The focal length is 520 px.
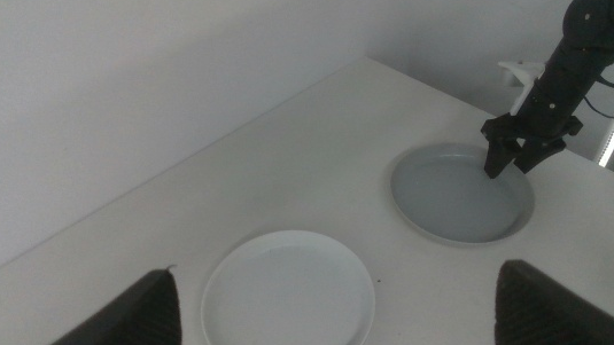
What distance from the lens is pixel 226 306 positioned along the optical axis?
601 millimetres

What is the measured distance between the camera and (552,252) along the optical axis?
24.71 inches

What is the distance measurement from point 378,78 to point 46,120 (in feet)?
1.767

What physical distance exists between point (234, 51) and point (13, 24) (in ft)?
0.959

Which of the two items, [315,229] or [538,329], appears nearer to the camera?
[538,329]

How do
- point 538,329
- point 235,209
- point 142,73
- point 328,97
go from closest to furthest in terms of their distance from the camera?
point 538,329
point 142,73
point 235,209
point 328,97

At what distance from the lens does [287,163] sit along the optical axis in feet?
2.529

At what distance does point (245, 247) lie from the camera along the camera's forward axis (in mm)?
644

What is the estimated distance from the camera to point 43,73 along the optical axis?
55.9 cm

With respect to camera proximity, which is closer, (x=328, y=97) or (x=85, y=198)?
(x=85, y=198)

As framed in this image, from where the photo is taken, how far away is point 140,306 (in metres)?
0.099

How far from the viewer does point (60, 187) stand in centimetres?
64.9

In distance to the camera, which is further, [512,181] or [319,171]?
[319,171]

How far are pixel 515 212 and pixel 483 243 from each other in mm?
76

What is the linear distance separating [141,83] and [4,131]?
16.3cm

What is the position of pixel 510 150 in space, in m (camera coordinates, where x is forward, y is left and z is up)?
(0.660, -0.260, 0.028)

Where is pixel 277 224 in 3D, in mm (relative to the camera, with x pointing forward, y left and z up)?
(689, 39, -68)

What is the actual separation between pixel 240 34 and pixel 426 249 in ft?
1.265

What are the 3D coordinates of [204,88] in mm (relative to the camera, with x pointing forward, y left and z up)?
(735, 143, 118)

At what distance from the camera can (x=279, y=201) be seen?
0.717 metres

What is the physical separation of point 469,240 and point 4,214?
552mm

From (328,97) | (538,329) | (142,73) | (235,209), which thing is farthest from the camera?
(328,97)

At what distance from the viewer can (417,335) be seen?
0.558 m
